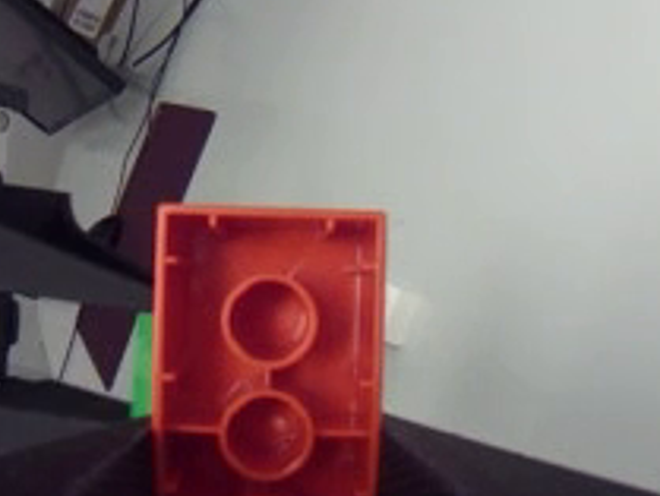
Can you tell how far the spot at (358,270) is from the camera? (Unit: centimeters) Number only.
10.6

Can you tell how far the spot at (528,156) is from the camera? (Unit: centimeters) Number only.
37.8

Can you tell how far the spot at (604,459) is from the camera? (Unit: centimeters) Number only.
28.3

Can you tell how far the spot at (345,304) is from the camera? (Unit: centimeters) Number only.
10.7

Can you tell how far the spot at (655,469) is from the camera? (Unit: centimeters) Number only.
26.2

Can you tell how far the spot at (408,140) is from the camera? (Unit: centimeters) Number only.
47.7

